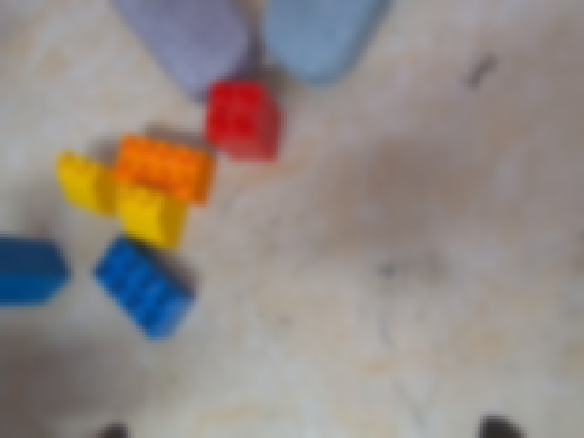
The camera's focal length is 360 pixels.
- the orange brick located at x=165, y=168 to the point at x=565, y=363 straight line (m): 0.259
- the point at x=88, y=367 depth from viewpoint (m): 0.258
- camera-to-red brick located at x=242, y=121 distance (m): 0.214
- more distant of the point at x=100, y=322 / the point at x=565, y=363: point at x=100, y=322
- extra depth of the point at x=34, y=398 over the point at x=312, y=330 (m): 0.045
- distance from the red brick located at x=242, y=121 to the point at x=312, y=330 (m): 0.124
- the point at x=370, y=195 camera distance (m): 0.226
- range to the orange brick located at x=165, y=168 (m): 0.248
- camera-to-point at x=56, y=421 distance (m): 0.256
